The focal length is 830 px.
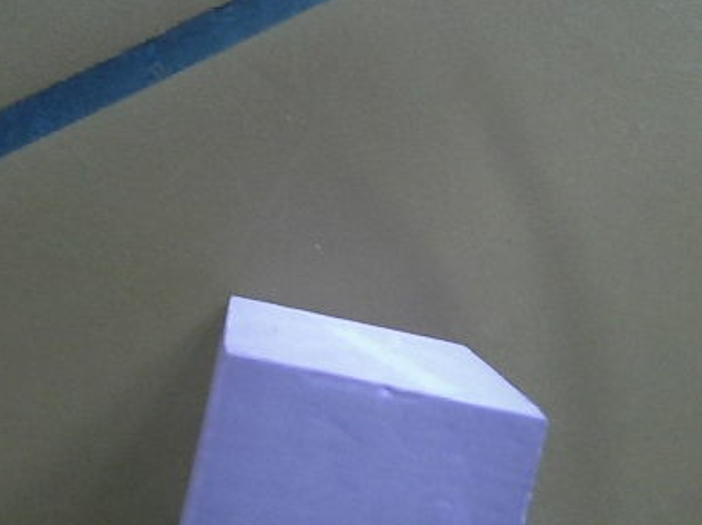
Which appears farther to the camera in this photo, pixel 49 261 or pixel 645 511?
pixel 645 511

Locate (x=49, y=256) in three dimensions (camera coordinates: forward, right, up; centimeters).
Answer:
(19.6, -7.2, 0.1)

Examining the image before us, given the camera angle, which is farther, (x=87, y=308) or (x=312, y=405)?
(x=87, y=308)

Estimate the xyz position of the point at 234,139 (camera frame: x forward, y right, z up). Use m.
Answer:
(0.199, -0.028, 0.030)

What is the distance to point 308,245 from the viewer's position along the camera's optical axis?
0.20 metres

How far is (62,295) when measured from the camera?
0.649 feet

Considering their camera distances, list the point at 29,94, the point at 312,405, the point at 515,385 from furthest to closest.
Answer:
the point at 515,385, the point at 29,94, the point at 312,405

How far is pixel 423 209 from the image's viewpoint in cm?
20.7

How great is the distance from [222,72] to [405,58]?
1.76 inches

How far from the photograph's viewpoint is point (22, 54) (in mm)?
191

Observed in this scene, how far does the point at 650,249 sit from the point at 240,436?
0.403 feet

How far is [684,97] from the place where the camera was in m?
0.21

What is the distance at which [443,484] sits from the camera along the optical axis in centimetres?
15.1

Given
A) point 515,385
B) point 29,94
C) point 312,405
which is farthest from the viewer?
point 515,385

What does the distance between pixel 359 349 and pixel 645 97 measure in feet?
0.33

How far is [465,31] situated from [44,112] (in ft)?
0.34

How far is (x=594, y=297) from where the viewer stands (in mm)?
215

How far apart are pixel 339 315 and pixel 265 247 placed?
0.03 metres

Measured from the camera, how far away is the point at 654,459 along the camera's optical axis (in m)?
0.22

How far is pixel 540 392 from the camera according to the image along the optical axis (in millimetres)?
216

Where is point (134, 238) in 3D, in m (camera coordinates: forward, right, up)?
(0.199, -0.052, 0.006)

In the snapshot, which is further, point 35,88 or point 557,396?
point 557,396
